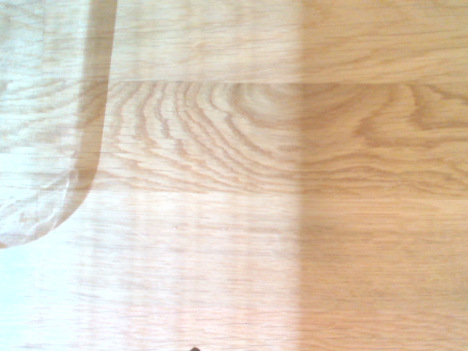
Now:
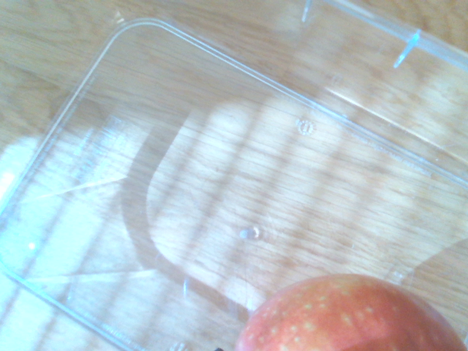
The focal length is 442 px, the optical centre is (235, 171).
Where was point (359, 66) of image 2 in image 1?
out of view
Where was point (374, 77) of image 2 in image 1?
out of view
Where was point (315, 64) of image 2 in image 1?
out of view
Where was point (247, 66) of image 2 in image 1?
out of view
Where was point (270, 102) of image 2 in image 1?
out of view
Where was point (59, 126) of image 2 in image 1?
out of view
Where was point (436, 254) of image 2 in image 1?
out of view
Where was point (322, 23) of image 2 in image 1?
out of view
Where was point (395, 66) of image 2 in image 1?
out of view
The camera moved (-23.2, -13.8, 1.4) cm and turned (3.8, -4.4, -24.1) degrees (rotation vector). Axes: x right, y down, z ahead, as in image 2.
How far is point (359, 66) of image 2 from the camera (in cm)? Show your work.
In image 1: out of view, so can't triangulate
Depth by eye ≈ 22.6 cm
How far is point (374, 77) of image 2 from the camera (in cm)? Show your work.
In image 1: out of view, so can't triangulate
Depth by eye ≈ 22.5 cm
